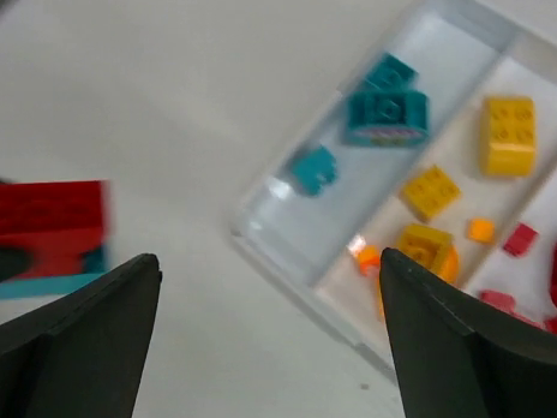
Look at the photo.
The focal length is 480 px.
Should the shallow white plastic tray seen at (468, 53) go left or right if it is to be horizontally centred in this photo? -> left
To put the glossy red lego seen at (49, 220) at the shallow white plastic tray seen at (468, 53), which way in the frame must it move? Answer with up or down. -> up
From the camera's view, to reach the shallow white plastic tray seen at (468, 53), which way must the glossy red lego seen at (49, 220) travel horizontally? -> right
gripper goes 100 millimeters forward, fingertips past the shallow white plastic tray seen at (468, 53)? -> no
